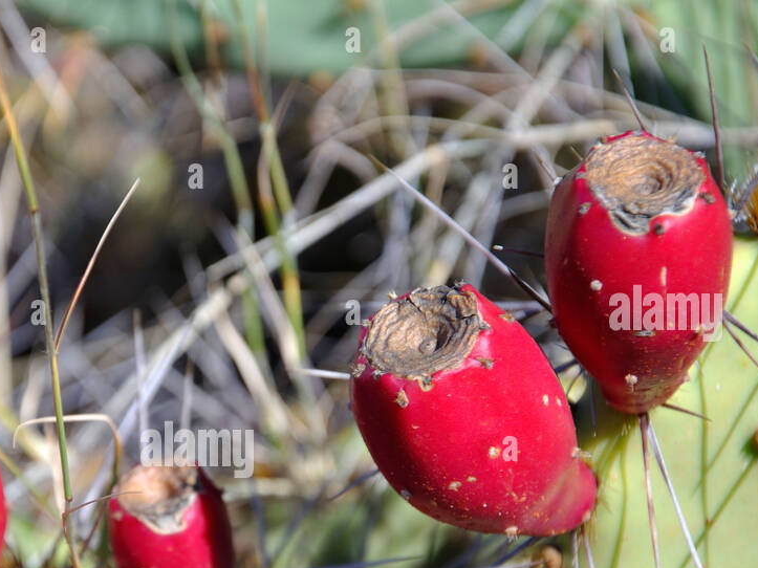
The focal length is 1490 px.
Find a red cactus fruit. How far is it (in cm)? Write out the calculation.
Location: (639, 266)
Edges: (636, 410), (639, 132)
Size in the image = √((639 - 636)² + (410 - 132)²) = 278 px
Actual size ≈ 4.2 cm
Depth = focal length × actual size / size in the image = 1490 × 4.2 / 278 = 22.5 cm
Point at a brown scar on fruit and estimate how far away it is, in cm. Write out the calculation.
Location: (423, 334)
Edges: (354, 366), (479, 309)
Size in the image = √((479 - 354)² + (366 - 309)²) = 137 px
Actual size ≈ 2.1 cm
Depth = focal length × actual size / size in the image = 1490 × 2.1 / 137 = 22.8 cm
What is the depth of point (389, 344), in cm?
22.5
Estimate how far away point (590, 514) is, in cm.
26.5
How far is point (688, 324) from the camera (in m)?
0.229
